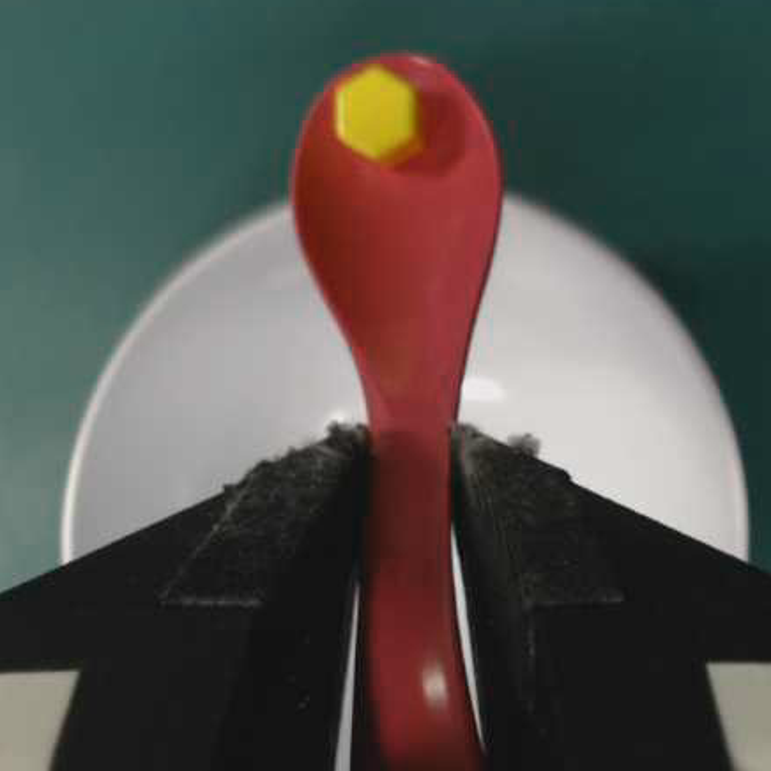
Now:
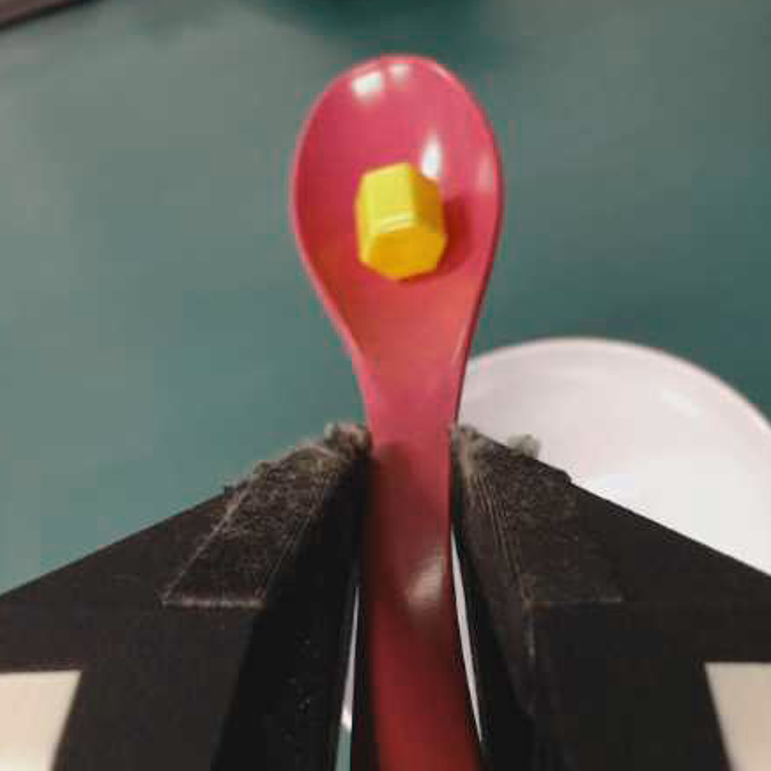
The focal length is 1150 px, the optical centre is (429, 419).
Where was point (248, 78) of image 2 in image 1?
out of view
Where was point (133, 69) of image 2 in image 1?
out of view
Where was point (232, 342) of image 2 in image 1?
out of view
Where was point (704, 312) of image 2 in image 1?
[604, 65]
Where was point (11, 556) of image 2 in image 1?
out of view
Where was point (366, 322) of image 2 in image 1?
moved
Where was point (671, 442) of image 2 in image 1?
[553, 304]
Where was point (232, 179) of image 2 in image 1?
out of view
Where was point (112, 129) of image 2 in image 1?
out of view
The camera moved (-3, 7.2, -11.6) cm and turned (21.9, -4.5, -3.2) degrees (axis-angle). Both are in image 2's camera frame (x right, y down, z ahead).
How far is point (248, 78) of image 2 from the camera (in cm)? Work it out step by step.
Match in image 1: out of view, so can't triangulate
Depth by eye ≈ 57.1 cm
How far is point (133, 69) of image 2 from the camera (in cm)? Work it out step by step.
Match in image 1: out of view, so can't triangulate
Depth by eye ≈ 59.5 cm
